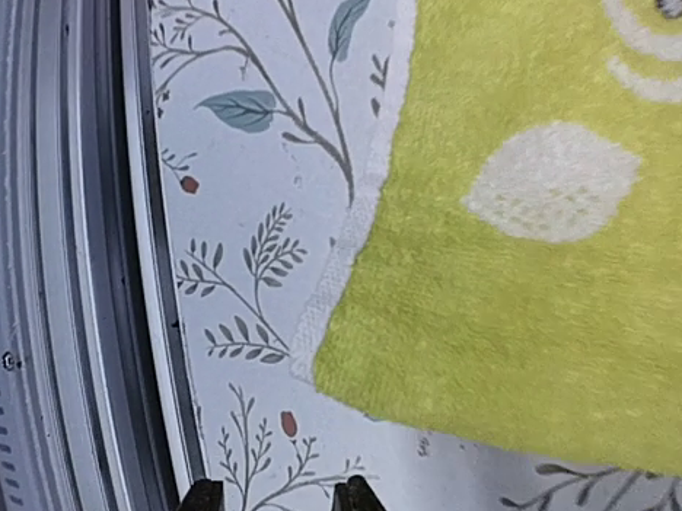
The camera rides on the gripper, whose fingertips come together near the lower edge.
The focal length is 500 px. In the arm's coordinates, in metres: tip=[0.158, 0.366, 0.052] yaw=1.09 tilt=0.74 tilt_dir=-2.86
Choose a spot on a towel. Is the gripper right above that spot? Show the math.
Towel: pixel (526, 291)
Going straight down, the gripper lands at: (367, 434)
Offset right in the picture ≈ 0.045 m
Offset up in the picture ≈ 0.041 m
Picture right, in the arm's axes = (cos(yaw), sin(yaw)) = (cos(1.09), sin(1.09)) = (0.462, 0.887)
Picture up, in the arm's axes = (-sin(yaw), cos(yaw)) = (-0.887, 0.462)
Move = offset right × picture right + offset up × picture up = 0.045 × (0.462, 0.887) + 0.041 × (-0.887, 0.462) = (-0.016, 0.059) m
Goal = tip + move = (0.158, 0.366) + (-0.016, 0.059) = (0.142, 0.425) m
Distance to move = √((-0.016)² + 0.059²) = 0.061 m
Lined up (within 0.02 m)? 0.061 ≥ 0.02, so no
